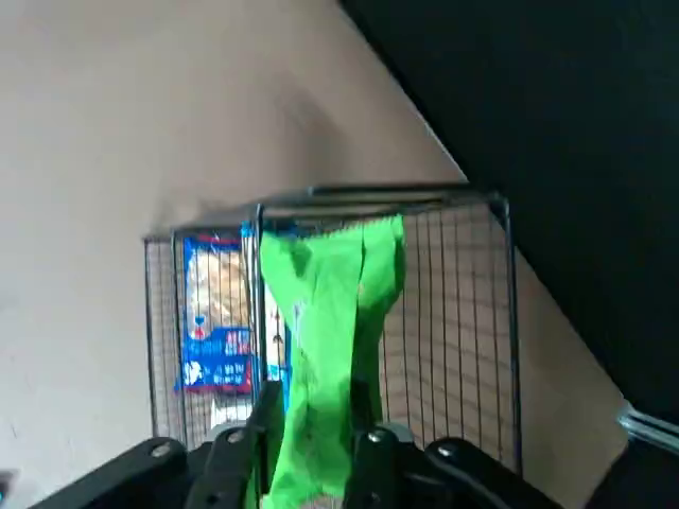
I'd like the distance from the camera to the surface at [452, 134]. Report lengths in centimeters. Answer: 62.3 centimeters
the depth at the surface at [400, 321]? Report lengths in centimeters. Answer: 63.8 centimeters
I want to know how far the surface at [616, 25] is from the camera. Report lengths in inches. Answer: 13.5 inches
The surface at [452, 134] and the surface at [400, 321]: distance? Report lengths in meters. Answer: 0.298 meters
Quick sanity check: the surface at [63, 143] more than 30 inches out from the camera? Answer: no
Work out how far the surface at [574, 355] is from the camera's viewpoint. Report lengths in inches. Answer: 30.0 inches
